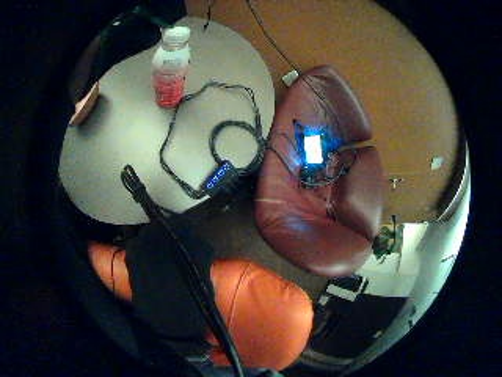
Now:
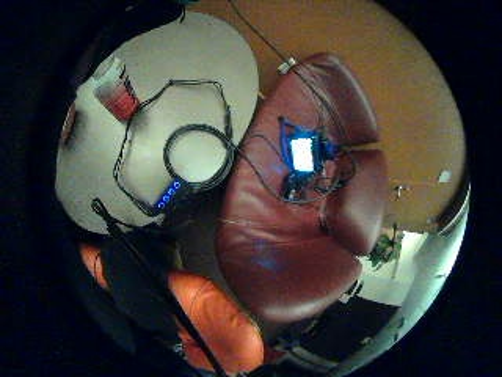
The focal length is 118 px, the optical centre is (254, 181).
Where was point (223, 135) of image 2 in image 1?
[255, 132]
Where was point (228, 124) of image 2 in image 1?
[259, 123]
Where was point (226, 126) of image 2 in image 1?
[257, 124]
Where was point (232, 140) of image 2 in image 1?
[262, 136]
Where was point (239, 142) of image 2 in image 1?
[266, 138]
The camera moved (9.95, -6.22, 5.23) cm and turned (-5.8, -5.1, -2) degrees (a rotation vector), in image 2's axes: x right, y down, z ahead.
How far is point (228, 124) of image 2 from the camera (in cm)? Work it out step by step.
In image 1: (259, 123)
Lens distortion: small
Corrected for the turn = (259, 123) rotated by (5.8, 5.1, 2) degrees = (273, 107)
Disparity in x = 273 − 228 = 45 px
Pixels from centre = 273 − 254 = 19 px
Depth = (focal length × move right − pixels from centre × move ahead) / disparity = (118 × 9.95 − 19 × 5.23) / 45 = (1174.1 − 99.37) / 45 = 1074.73 / 45 = 23.9 cm
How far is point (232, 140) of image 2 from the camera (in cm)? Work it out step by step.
In image 1: (262, 136)
Lens distortion: small
Corrected for the turn = (262, 136) rotated by (5.8, 5.1, 2) degrees = (275, 122)
Disparity in x = 275 − 232 = 43 px
Pixels from centre = 275 − 254 = 21 px
Depth = (focal length × move right − pixels from centre × move ahead) / disparity = (118 × 9.95 − 21 × 5.23) / 43 = (1174.1 − 109.83) / 43 = 1064.27 / 43 = 24.8 cm
